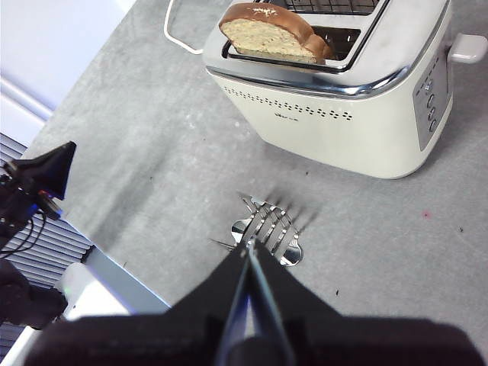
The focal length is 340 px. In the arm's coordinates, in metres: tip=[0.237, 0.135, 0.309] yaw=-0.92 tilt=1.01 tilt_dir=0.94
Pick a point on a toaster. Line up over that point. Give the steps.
Toaster: at (367, 110)
Going straight down, the gripper lands at: (367, 359)
Offset right in the image ≈ 0.051 m
Offset up in the image ≈ 0.175 m
Image right, in the arm's axes = (cos(yaw), sin(yaw)) = (cos(-0.92), sin(-0.92)) = (0.606, -0.796)
Image up, in the arm's axes = (-sin(yaw), cos(yaw)) = (0.796, 0.606)
Move = offset right · image right + offset up · image up = 0.051 · (0.606, -0.796) + 0.175 · (0.796, 0.606) = (0.170, 0.065) m
New position = tip + move = (0.237, 0.135) + (0.170, 0.065) = (0.407, 0.200) m
Distance to move = √(0.170² + 0.065²) = 0.182 m
Already lined up (within 0.02 m)? 0.182 ≥ 0.02, so no
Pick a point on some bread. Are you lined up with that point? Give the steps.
Bread: at (263, 30)
Going straight down, the gripper lands at: (367, 359)
Offset right in the image ≈ -0.021 m
Offset up in the image ≈ 0.248 m
Image right, in the arm's axes = (cos(yaw), sin(yaw)) = (cos(-0.92), sin(-0.92)) = (0.606, -0.796)
Image up, in the arm's axes = (-sin(yaw), cos(yaw)) = (0.796, 0.606)
Move = offset right · image right + offset up · image up = -0.021 · (0.606, -0.796) + 0.248 · (0.796, 0.606) = (0.185, 0.167) m
New position = tip + move = (0.237, 0.135) + (0.185, 0.167) = (0.422, 0.302) m
Distance to move = √(0.185² + 0.167²) = 0.249 m
Lined up (within 0.02 m)? 0.249 ≥ 0.02, so no
